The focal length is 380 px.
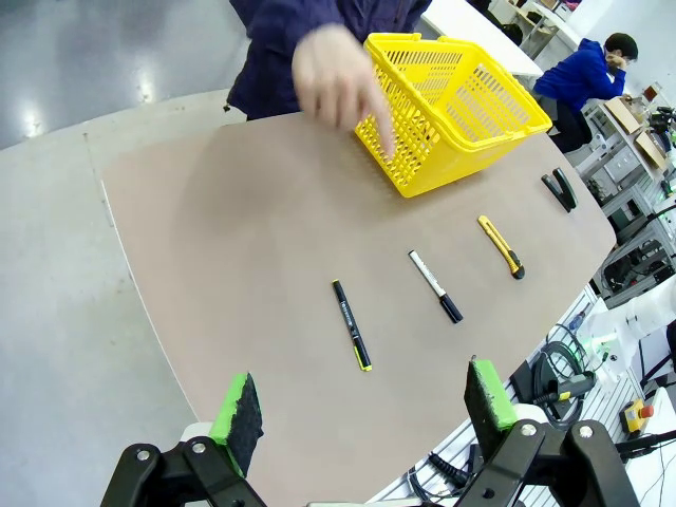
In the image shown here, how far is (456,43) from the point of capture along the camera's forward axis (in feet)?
2.20

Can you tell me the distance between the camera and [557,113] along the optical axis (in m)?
2.22

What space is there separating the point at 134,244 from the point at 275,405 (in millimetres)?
277

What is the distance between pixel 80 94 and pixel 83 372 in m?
1.41

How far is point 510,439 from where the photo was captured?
0.276 ft

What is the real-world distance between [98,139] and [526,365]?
1868 mm

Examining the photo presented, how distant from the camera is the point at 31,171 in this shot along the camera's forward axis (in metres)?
1.29

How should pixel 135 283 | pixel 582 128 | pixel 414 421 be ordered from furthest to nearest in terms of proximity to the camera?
pixel 582 128 → pixel 414 421 → pixel 135 283

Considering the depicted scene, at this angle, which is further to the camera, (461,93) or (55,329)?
(55,329)

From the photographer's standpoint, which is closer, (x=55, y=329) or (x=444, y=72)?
(x=444, y=72)

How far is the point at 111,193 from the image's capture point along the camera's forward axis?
1.572 ft

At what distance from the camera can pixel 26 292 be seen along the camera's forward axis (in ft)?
3.61

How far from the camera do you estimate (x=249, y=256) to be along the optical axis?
515mm

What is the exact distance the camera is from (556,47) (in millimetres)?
3189

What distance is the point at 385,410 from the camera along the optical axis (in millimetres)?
481

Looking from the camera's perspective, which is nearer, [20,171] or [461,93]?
[461,93]

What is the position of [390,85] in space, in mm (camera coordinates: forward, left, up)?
(555, -85, 269)

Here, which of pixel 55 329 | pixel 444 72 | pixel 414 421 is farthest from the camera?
pixel 55 329

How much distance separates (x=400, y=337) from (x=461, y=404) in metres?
0.14

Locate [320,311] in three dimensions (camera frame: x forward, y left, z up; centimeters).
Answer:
(51.5, 2.1, -7.3)

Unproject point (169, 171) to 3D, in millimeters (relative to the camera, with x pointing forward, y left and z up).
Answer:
(528, 249, 128)

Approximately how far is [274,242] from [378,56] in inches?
12.75

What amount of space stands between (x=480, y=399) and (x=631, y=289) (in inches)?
105.87
